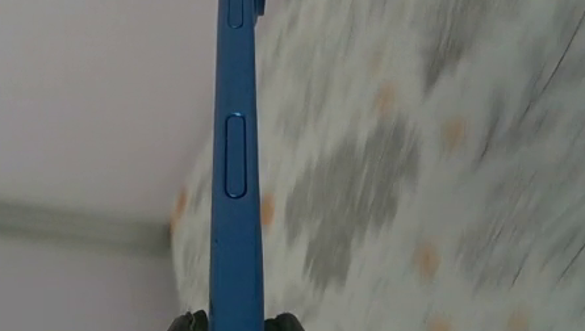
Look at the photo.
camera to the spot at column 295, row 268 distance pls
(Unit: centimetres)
38 centimetres.
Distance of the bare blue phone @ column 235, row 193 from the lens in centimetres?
9 centimetres.
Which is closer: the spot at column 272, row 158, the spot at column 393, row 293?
The spot at column 393, row 293.
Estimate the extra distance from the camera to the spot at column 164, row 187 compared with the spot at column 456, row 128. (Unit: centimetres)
32 centimetres.
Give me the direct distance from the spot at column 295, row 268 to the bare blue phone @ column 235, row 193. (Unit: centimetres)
29 centimetres.
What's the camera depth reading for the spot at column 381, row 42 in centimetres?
34 centimetres.
